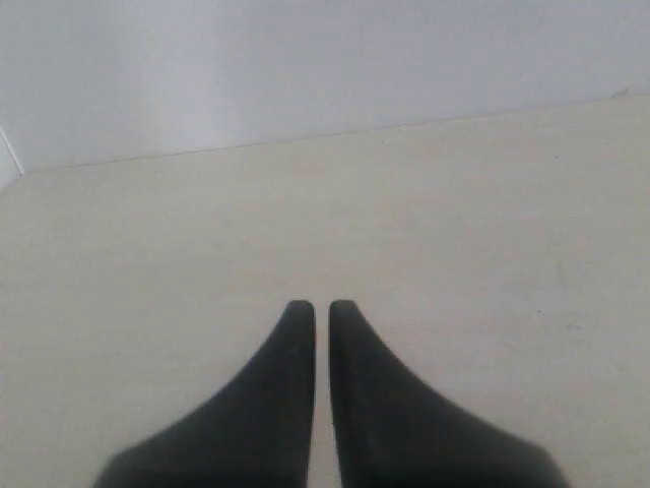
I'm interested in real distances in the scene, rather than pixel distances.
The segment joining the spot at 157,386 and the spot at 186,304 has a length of 0.09 metres.
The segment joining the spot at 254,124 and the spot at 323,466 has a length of 0.45 metres.
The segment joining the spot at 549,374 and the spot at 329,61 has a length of 0.42 metres.
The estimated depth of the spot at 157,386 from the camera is 0.35 metres.
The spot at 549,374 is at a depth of 0.32 metres.
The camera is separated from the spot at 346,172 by 0.59 metres.
